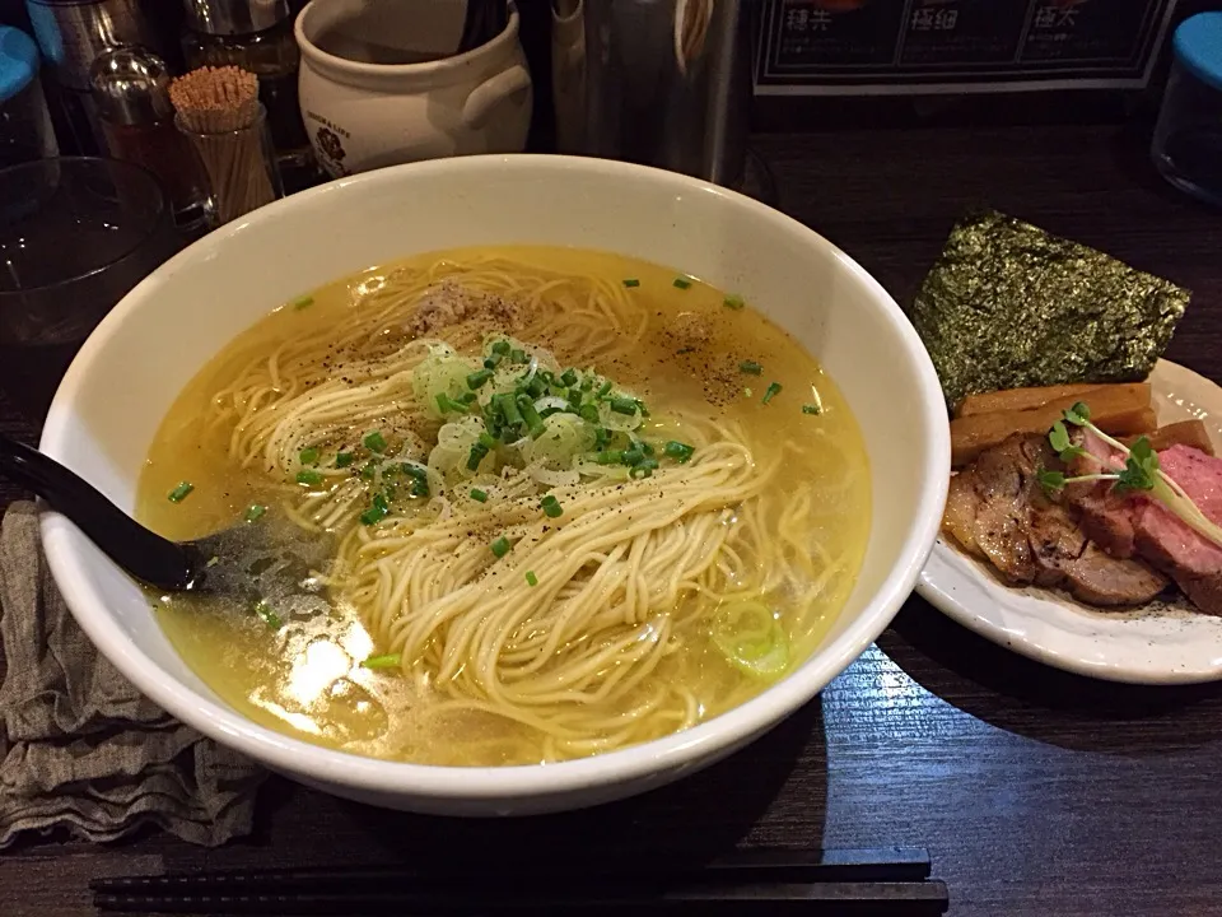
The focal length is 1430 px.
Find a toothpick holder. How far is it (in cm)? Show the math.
Location: (238, 167)
Endpoints: (227, 131), (251, 209)
Size in pixels = sqrt((251 - 227)^2 + (209 - 131)^2) = 82 px
Actual size ≈ 2.9 cm
Distance = focal length * actual size / size in pixels = 1430 * 2.9 / 82 = 50.6 cm
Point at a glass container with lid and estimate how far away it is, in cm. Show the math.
Location: (148, 127)
Endpoints: (107, 51), (201, 226)
Size in pixels = sqrt((201 - 107)^2 + (226 - 51)^2) = 199 px
Actual size ≈ 7.2 cm
Distance = focal length * actual size / size in pixels = 1430 * 7.2 / 199 = 51.7 cm
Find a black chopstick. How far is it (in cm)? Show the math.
Location: (586, 873)
Endpoints: (89, 885), (929, 866)
Size in pixels = sqrt((929 - 89)^2 + (885 - 866)^2) = 840 px
Actual size ≈ 21.3 cm
Distance = focal length * actual size / size in pixels = 1430 * 21.3 / 840 = 36.3 cm
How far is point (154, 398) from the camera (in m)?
0.436
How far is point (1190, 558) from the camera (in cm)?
43.7
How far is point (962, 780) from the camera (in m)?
0.395
